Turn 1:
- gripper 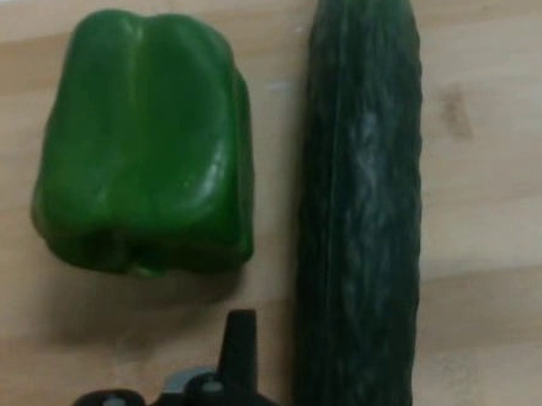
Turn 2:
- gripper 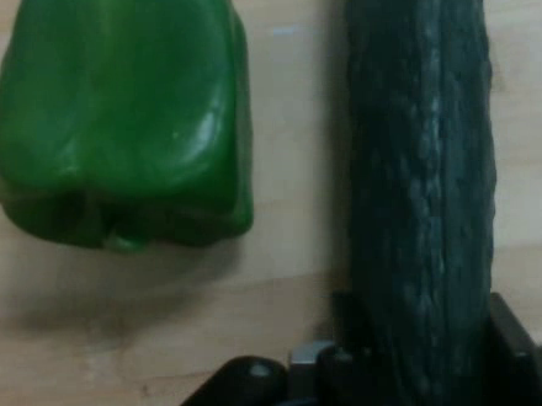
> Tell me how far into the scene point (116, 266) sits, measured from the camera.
About 22.1 cm from the camera.
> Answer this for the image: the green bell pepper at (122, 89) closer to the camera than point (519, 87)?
Yes.
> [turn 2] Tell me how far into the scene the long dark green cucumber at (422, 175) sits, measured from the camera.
Maybe 15.7 cm.
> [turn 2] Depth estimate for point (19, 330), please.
Roughly 21.9 cm.
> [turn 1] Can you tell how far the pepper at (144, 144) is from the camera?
Approximately 21.1 cm.
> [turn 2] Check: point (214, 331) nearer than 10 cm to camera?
No.
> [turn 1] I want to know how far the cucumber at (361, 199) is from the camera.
It's about 22.9 cm away.
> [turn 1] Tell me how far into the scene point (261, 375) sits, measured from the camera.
About 24.8 cm from the camera.
